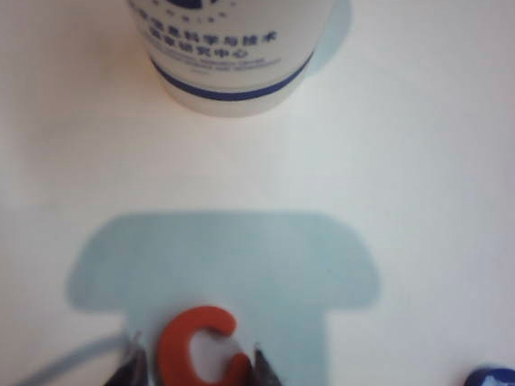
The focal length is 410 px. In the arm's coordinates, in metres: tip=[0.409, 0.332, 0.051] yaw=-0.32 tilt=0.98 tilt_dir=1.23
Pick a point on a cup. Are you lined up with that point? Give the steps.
Cup: pixel (229, 43)
Spot straight below the gripper: (199, 358)
Offset right in the image ≈ 0.005 m
Offset up in the image ≈ 0.066 m
Image right, in the arm's axes = (cos(yaw), sin(yaw)) = (cos(-0.32), sin(-0.32)) = (0.949, -0.315)
Image up, in the arm's axes = (-sin(yaw), cos(yaw)) = (0.315, 0.949)
Move = offset right × image right + offset up × image up = 0.005 × (0.949, -0.315) + 0.066 × (0.315, 0.949) = (0.026, 0.061) m
Goal = tip + move = (0.409, 0.332) + (0.026, 0.061) = (0.435, 0.393) m
Distance to move = √(0.026² + 0.061²) = 0.066 m
Lined up (within 0.02 m)? 0.066 ≥ 0.02, so no
